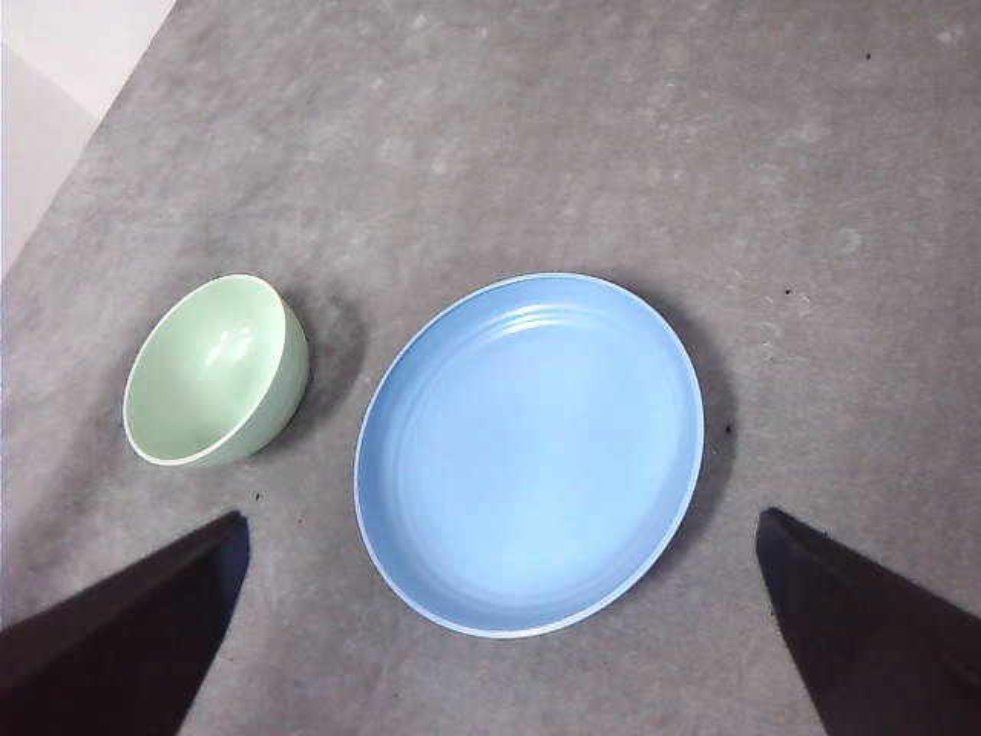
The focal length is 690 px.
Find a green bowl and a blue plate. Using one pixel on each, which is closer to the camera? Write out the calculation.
Green bowl: at (216, 373), depth ≈ 52.4 cm
Blue plate: at (529, 451), depth ≈ 37.9 cm
Compare the depths: 37.9 < 52.4
Answer: blue plate
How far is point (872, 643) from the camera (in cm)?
8.9
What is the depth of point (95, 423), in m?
0.564
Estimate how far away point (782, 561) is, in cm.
11.1
